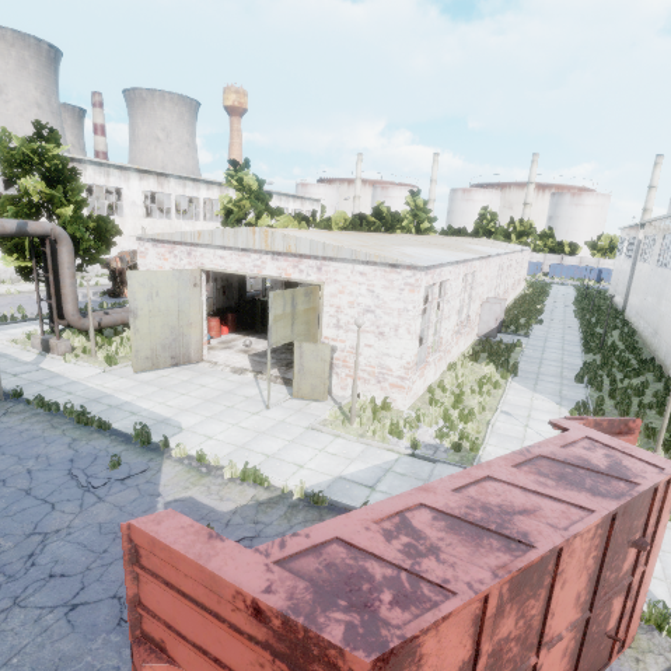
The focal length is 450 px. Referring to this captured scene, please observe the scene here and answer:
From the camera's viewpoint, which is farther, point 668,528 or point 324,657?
point 668,528

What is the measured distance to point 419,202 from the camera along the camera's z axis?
64020mm

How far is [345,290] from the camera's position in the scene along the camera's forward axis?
614 inches

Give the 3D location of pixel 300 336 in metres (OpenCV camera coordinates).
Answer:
(-1.18, 0.07, 15.52)

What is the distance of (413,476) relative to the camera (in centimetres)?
1125

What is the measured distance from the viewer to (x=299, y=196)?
68.6 m

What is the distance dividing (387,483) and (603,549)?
6172 millimetres

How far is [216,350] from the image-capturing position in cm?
2091

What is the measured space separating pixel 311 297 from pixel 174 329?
6181 mm

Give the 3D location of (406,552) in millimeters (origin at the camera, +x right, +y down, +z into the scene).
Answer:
(672, 2028, 4097)

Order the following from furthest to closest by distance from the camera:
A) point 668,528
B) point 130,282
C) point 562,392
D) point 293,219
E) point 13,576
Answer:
point 293,219 > point 562,392 > point 130,282 > point 668,528 > point 13,576

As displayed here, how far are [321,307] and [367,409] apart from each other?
399 centimetres

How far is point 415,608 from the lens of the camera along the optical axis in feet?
11.6

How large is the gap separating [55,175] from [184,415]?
42.7 ft

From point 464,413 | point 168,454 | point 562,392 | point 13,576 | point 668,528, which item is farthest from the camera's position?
point 562,392

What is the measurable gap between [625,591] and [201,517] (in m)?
7.64

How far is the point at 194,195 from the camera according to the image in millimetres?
50306

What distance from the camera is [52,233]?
18.3m

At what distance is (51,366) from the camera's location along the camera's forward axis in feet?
59.0

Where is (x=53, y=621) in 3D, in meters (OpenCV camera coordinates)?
(-4.23, 4.32, 6.87)

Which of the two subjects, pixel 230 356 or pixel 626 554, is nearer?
pixel 626 554

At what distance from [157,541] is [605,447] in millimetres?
6145

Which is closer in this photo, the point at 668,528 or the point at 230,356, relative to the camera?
the point at 668,528
